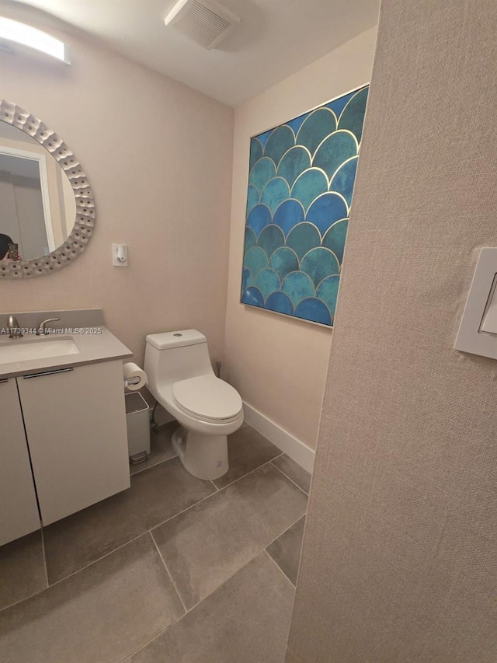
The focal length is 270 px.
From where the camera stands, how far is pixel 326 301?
1.43 metres

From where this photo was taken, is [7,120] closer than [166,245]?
Yes

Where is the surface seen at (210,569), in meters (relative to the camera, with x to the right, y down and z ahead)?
(-0.16, 1.01, 1.13)

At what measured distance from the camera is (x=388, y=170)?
16.2 inches

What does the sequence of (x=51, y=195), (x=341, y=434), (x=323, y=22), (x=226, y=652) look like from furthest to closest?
(x=51, y=195), (x=323, y=22), (x=226, y=652), (x=341, y=434)

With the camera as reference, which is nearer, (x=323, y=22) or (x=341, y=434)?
(x=341, y=434)

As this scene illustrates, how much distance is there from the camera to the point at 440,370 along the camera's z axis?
393 millimetres

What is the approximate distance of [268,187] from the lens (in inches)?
64.7

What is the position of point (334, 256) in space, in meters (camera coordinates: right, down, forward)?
(0.44, -0.38, 1.37)

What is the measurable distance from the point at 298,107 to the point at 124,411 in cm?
179

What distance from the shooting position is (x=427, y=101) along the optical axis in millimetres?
365

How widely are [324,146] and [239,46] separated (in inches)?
23.9

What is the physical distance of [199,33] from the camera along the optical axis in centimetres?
117

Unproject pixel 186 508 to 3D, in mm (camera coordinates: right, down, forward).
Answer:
(-322, 923, 1390)

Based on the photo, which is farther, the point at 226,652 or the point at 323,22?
the point at 323,22

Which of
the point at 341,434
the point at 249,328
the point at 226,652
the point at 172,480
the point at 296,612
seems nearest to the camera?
the point at 341,434

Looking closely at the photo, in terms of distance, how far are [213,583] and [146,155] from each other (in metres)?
2.14

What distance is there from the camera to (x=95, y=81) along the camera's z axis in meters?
1.33

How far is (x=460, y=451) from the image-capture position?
0.39 m

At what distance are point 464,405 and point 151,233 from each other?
1729 mm

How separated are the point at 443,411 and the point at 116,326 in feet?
5.58

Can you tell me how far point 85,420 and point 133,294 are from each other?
822 millimetres

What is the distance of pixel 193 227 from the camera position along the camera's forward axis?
5.97 ft
